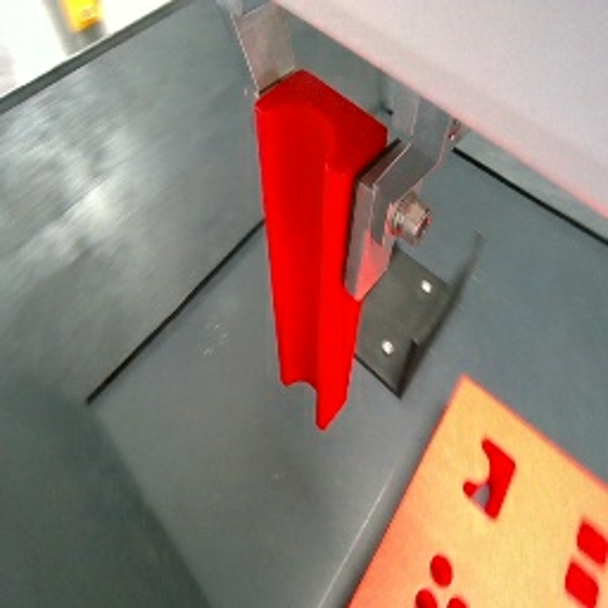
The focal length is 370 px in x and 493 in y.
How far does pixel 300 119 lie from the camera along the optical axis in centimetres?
13.1

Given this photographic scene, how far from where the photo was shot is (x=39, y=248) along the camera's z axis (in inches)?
13.33

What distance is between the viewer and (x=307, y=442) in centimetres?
33.9

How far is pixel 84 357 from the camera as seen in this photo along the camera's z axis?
0.35m

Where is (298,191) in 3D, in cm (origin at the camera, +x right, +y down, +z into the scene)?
(0.0, -3.5, 14.9)

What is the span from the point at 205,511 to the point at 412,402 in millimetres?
201

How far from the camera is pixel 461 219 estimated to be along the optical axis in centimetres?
45.8

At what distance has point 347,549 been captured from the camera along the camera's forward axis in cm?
29.8

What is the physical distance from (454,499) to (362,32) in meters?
0.26

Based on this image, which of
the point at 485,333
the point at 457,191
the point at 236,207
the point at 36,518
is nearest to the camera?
the point at 36,518

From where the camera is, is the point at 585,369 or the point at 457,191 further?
the point at 457,191

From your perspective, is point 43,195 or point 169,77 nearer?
point 43,195

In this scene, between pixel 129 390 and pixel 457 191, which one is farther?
pixel 457 191

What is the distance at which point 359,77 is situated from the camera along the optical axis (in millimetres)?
538

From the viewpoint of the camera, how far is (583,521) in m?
0.26

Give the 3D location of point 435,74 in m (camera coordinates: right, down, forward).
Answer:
(0.027, -0.034, 0.072)

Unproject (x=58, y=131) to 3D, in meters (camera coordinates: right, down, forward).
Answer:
(-0.225, -0.124, 0.347)

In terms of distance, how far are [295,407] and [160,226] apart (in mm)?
201

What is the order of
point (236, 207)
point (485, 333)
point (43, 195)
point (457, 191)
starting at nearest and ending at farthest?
point (43, 195), point (485, 333), point (236, 207), point (457, 191)

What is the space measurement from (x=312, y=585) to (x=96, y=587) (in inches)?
6.02

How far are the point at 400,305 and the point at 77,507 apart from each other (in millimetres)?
319

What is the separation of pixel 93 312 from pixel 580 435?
0.46m

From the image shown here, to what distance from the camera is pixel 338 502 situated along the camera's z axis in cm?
31.5
